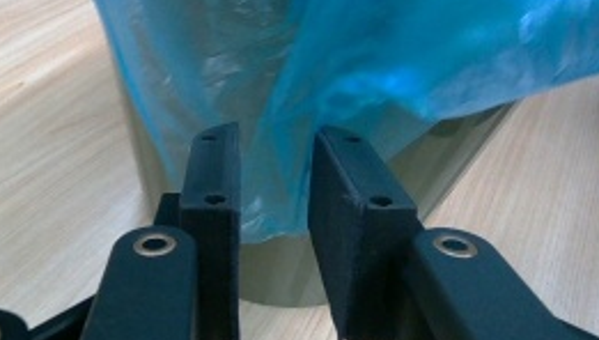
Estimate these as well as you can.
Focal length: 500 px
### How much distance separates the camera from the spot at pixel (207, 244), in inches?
3 inches

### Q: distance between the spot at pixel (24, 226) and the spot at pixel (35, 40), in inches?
7 inches

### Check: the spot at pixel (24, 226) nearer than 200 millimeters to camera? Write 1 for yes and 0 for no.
0

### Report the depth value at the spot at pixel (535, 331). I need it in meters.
0.06 meters

